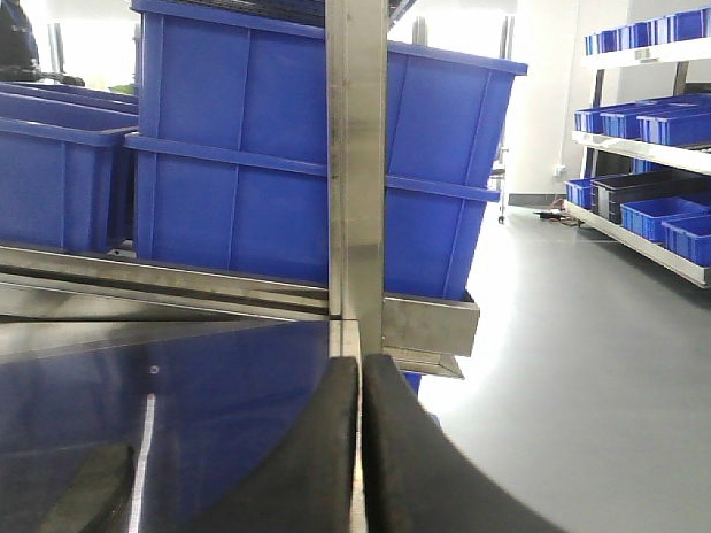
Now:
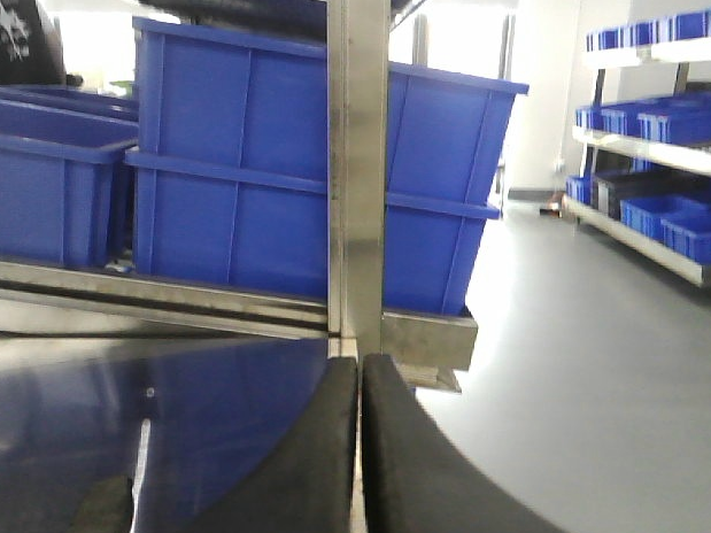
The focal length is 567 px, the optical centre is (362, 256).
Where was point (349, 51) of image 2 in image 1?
[349, 28]
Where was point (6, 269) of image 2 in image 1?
[6, 253]
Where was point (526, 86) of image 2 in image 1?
[525, 66]
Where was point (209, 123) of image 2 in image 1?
[209, 106]
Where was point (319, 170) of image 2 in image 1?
[319, 153]
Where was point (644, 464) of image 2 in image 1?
[649, 462]
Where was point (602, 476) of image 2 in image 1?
[607, 473]
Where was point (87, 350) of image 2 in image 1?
[89, 334]
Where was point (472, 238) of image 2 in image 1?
[473, 221]
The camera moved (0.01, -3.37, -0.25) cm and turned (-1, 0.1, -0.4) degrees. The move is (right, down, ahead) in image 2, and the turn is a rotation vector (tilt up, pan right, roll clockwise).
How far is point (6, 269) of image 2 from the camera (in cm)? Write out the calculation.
In image 1: (6, 253)
Lens distortion: small
With the camera's turn undone = (6, 253) rotated by (1, -0.1, 0.4) degrees = (5, 241)
Disparity in y = 241 − 269 = -28 px
Pixels from centre = 241 − 256 = -15 px
Depth = (focal length × move down − pixels from centre × move ahead) ÷ disparity = (567 × (-3.37) − (-15) × (-0.25)) ÷ (-28) = (-1910.79 − 3.75) ÷ (-28) = -1914.54 ÷ (-28) = 68.4 cm
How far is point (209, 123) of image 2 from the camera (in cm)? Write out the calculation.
In image 1: (209, 106)
Lens distortion: small
With the camera's turn undone = (209, 106) rotated by (1, -0.1, 0.4) degrees = (208, 94)
Disparity in y = 94 − 123 = -29 px
Pixels from centre = 94 − 256 = -162 px
Depth = (focal length × move down − pixels from centre × move ahead) ÷ disparity = (567 × (-3.37) − (-162) × (-0.25)) ÷ (-29) = (-1910.79 − 40.5) ÷ (-29) = -1951.29 ÷ (-29) = 67.3 cm
